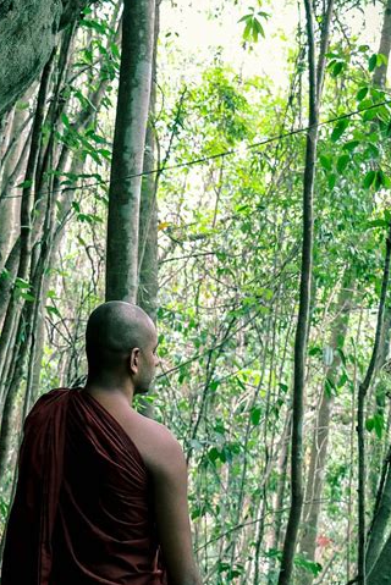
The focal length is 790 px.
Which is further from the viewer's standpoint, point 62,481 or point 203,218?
point 203,218

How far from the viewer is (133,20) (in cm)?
519

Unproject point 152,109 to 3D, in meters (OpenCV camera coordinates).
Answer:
(-0.45, -1.90, 8.30)

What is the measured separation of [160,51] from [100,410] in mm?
11725

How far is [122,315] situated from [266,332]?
465cm

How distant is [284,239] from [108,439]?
19.8ft

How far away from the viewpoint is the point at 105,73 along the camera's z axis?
682 cm

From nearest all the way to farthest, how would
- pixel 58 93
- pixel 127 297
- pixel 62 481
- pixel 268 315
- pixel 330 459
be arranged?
pixel 62 481 → pixel 127 297 → pixel 58 93 → pixel 268 315 → pixel 330 459

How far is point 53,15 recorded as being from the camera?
15.3ft

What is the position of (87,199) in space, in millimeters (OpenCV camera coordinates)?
(-1570, -1345, 11560)

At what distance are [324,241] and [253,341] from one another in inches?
78.8

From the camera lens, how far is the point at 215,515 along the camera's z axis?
298 inches

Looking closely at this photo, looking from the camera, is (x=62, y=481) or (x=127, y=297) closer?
(x=62, y=481)

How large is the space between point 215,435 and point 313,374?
4719 mm

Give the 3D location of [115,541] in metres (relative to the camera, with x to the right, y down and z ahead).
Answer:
(-0.28, 0.87, 2.72)

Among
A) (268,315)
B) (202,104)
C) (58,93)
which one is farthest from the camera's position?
(202,104)

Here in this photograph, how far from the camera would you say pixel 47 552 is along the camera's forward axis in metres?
2.72

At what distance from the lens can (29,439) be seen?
9.42 feet

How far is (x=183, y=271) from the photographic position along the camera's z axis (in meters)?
10.6

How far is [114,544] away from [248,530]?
888 cm

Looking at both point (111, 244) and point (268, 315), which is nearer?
point (111, 244)

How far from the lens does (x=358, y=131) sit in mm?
6238

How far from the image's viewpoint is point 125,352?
294 centimetres
